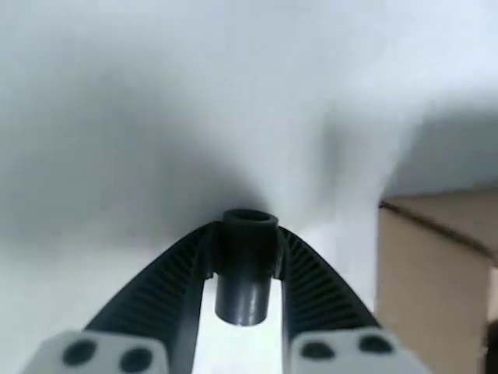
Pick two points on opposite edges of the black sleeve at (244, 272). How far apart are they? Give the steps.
True span ≈ 4.6 cm
Edge pixels: (237, 325), (254, 210)
Span in the image = √((254 - 237)² + (325 - 210)²) = 116 px
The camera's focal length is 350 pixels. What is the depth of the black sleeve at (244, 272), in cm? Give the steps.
Depth = focal length × true span / span in the image = 350 × 4.6 / 116 = 13.9 cm
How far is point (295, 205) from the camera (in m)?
0.160
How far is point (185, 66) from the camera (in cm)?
13.6
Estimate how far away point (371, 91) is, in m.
0.152
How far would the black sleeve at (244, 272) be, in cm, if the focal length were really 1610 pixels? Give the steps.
Depth = focal length × true span / span in the image = 1610 × 4.6 / 116 = 63.8 cm
